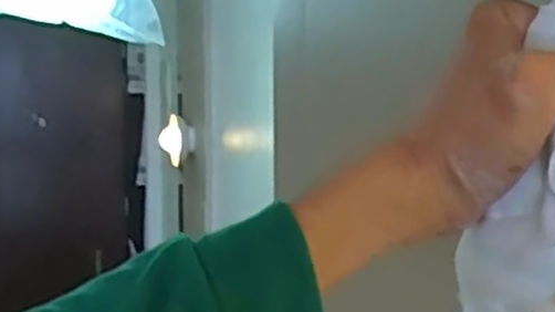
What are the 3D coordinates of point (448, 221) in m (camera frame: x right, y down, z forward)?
(0.071, 0.027, 0.341)

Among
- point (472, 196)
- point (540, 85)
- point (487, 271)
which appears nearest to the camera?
point (540, 85)

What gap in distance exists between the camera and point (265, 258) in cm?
32.3

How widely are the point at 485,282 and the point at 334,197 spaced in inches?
3.70

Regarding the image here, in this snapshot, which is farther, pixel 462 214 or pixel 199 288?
pixel 462 214

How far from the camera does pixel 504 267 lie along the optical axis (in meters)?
0.360

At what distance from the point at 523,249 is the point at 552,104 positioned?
74 millimetres

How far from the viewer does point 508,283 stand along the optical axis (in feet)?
1.178

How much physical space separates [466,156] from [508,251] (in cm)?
6.5

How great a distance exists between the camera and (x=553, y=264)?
0.326 metres

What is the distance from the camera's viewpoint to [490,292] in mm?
374

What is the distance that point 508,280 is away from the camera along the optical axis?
14.11 inches

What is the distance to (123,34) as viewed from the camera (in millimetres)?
2107

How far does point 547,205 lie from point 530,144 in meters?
0.032

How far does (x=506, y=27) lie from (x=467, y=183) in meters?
0.067

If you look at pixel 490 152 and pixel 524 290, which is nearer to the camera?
pixel 490 152

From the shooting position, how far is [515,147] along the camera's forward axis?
0.308 m

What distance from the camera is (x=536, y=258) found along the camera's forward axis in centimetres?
33.5

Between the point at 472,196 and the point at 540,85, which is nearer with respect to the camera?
the point at 540,85

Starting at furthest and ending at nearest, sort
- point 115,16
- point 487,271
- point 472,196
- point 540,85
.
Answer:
1. point 115,16
2. point 487,271
3. point 472,196
4. point 540,85

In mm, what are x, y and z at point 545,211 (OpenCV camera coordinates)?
(106, 22, 326)

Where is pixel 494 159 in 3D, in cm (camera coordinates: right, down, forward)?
(8.2, 0.1, 31.3)
